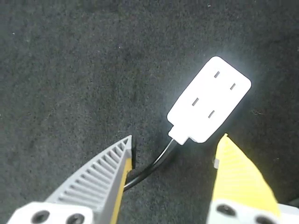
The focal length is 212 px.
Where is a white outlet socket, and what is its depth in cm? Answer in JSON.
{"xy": [209, 106], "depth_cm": 12.8}
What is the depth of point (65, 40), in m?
0.156
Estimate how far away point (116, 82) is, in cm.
15.2
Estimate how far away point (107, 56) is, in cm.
15.3
